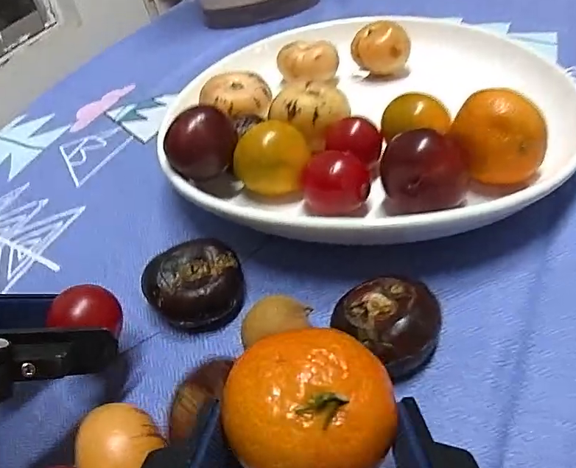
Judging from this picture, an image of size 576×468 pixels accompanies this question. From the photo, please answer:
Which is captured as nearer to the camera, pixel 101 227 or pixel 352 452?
pixel 352 452

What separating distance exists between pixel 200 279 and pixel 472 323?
11.3 centimetres

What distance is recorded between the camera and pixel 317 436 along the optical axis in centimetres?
9.3

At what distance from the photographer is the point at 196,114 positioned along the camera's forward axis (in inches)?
8.56

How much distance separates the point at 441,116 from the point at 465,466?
17.5 cm

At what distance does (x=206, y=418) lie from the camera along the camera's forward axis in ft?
0.335

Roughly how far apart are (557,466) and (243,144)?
0.638ft

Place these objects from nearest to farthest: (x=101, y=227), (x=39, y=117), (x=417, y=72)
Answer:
(x=101, y=227) < (x=417, y=72) < (x=39, y=117)

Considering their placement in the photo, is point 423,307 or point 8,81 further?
point 8,81

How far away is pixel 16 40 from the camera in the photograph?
1.195 meters

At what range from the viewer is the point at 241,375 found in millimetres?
107

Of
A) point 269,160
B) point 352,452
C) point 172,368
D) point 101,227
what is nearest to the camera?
point 352,452

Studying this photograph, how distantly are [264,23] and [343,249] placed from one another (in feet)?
1.387

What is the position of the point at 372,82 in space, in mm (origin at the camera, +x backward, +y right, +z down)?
(-315, 60, -112)

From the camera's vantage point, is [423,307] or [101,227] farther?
[101,227]

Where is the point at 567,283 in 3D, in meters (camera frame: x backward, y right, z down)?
(-0.168, 0.120, 0.018)

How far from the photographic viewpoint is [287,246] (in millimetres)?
219

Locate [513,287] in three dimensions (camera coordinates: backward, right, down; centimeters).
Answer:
(-17.4, 9.5, 2.0)

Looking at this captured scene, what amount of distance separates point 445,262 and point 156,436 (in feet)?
0.455

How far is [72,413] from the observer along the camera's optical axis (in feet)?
0.564

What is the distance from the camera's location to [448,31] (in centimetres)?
31.6

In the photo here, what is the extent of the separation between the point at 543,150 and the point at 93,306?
0.684 ft

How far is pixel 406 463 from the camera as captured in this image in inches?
3.55
